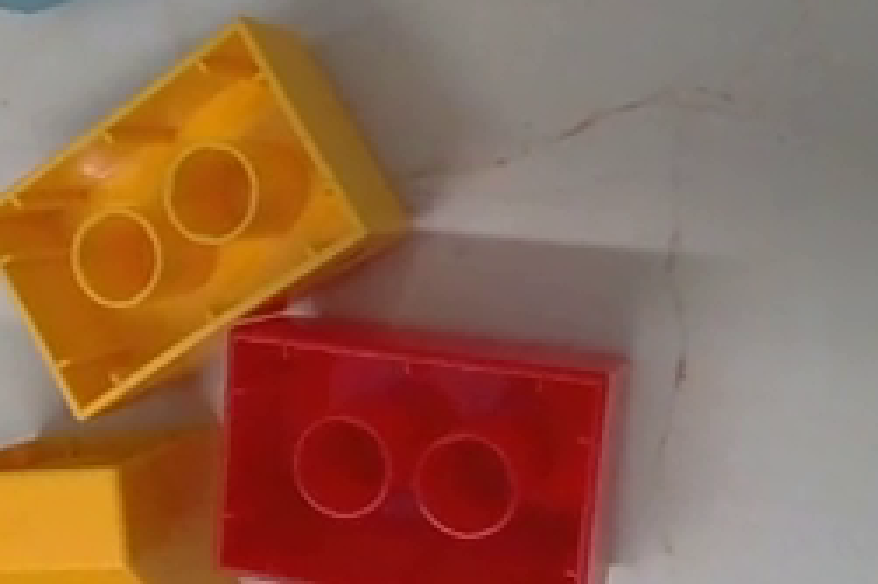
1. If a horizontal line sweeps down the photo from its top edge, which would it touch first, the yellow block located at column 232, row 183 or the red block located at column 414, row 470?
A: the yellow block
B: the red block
A: the yellow block
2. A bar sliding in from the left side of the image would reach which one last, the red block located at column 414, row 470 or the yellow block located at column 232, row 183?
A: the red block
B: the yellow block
A: the red block
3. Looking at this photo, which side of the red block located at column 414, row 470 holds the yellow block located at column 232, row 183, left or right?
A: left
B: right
A: left
